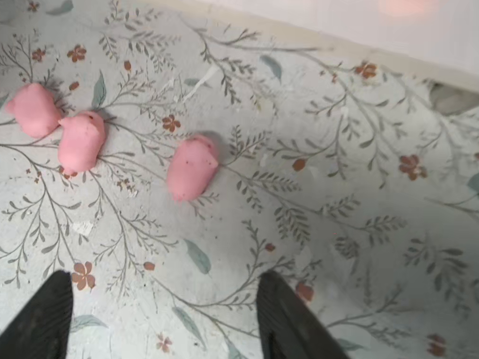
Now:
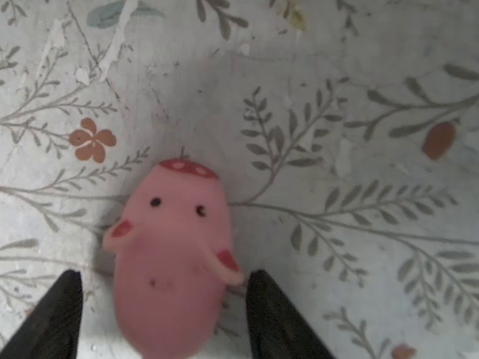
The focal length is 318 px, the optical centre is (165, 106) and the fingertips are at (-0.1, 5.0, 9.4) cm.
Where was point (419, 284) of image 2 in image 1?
[282, 219]
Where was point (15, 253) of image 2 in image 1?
[123, 156]
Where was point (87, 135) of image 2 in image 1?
[169, 120]
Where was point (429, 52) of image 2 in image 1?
[301, 133]
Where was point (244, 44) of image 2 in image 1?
[237, 108]
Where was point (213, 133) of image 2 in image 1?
[218, 135]
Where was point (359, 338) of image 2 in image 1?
[254, 235]
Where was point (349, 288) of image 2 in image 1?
[254, 212]
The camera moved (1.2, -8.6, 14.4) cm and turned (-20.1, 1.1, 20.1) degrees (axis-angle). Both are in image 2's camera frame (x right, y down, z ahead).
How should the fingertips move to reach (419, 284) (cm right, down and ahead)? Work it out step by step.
Same point in image 1: (282, 219)
Lens distortion: small
Without the rotation = (282, 219) rotated by (20.1, -1.1, -20.1) degrees = (282, 62)
Shift in y = 62 - 284 = -222 px
Pixels from centre = 62 - 106 = -44 px
Depth = (focal length * move down - pixels from centre * move ahead) / shift = (318 * (-8.6) - (-44) * 14.4) / (-222) = (-2734.8 - (-633.6)) / (-222) = -2101.2 / (-222) = 9.5 cm
Right of the camera: about 7.6 cm
Down from the camera: about 5.0 cm
Offset = (right, down, depth) - fingertips = (7.6, 5.0, 9.5) - (-0.1, 5.0, 9.4) = (7.7, 0.0, 0.1) cm
Between the fingers? no
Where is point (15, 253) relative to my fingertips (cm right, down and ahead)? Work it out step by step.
Same point in image 1: (123, 156)
Lens distortion: small
Without the rotation = (123, 156) rotated by (20.1, -1.1, -20.1) degrees = (117, 58)
Shift in y = 58 - 253 = -195 px
Pixels from centre = 58 - 106 = -48 px
Depth = (focal length * move down - pixels from centre * move ahead) / shift = (318 * (-8.6) - (-48) * 14.4) / (-195) = (-2734.8 - (-691.2)) / (-195) = -2043.6 / (-195) = 10.5 cm
Right of the camera: about -4.9 cm
Down from the camera: about 4.6 cm
Offset = (right, down, depth) - fingertips = (-4.9, 4.6, 10.5) - (-0.1, 5.0, 9.4) = (-4.8, -0.4, 1.1) cm
Between the fingers? maybe
